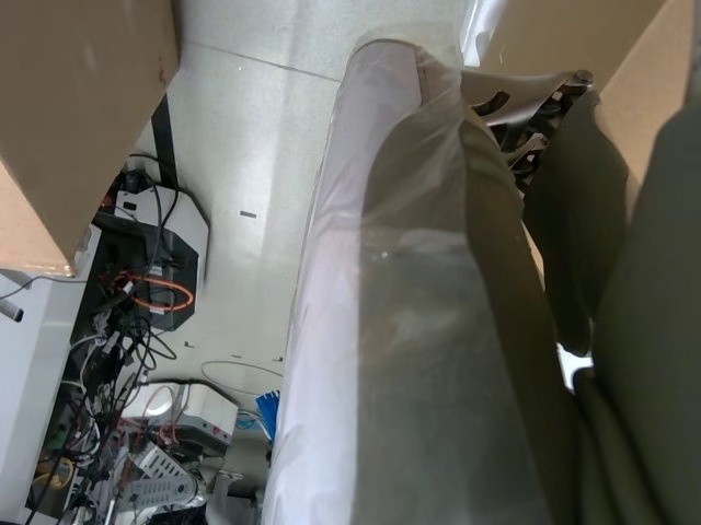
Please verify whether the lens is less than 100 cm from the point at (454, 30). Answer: yep
